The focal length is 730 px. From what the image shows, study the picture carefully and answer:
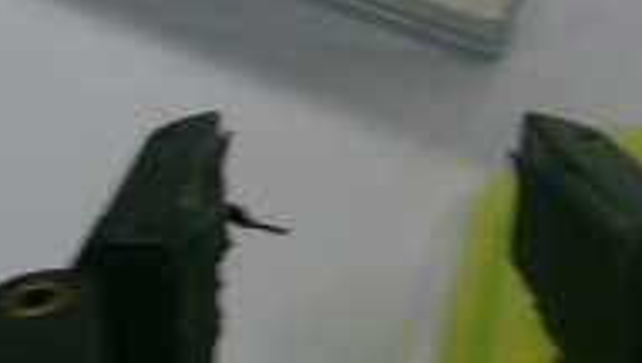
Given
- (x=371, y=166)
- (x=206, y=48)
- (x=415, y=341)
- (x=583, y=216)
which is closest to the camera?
(x=583, y=216)

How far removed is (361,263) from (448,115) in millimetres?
58

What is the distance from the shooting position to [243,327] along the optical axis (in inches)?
7.59

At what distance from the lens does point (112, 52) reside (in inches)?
9.66

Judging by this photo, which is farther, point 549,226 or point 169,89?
point 169,89

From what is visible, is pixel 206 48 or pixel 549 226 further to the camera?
pixel 206 48

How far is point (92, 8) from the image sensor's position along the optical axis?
25.7 cm

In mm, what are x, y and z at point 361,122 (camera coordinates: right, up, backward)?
(12, 19, -228)

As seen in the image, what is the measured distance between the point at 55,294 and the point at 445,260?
147mm

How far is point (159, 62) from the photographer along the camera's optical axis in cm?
24.3

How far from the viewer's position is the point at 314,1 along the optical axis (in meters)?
0.26

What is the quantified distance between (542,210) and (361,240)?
0.382ft

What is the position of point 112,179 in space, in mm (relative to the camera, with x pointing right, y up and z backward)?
(-62, 1, -218)

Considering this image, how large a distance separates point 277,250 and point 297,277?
0.01 metres

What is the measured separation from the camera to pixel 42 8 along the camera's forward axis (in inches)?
10.11

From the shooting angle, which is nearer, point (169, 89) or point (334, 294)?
point (334, 294)

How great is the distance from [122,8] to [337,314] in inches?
5.39

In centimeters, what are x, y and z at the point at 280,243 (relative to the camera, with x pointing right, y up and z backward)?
(-1.1, -1.7, -20.6)

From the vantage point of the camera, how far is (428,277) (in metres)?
0.20

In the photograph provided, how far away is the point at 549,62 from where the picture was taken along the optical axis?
0.24 meters

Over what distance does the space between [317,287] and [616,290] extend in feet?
0.42

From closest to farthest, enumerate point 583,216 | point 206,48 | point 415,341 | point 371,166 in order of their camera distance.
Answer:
point 583,216
point 415,341
point 371,166
point 206,48

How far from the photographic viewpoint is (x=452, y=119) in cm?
22.8
